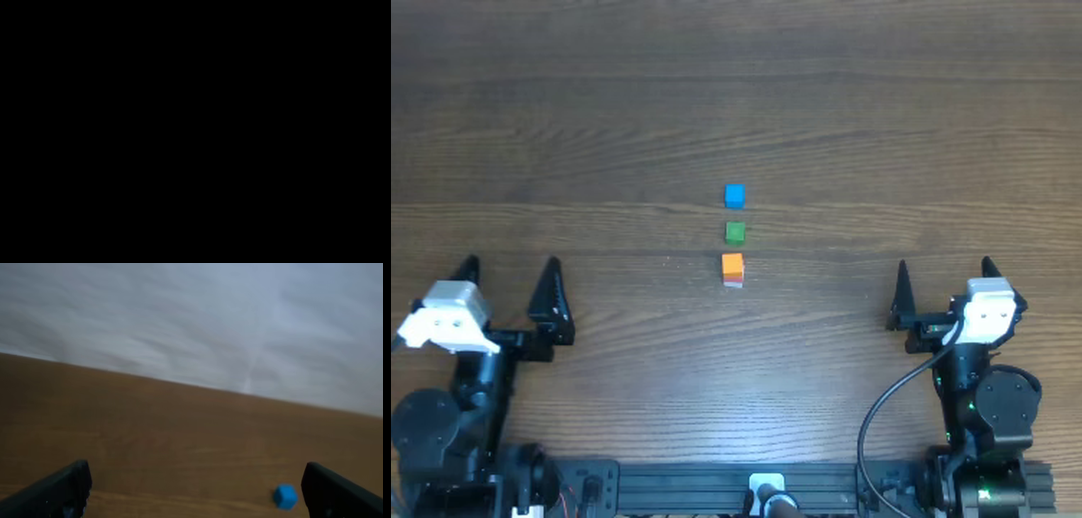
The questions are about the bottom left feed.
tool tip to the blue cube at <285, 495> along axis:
0.199 meters
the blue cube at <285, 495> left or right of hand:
Right
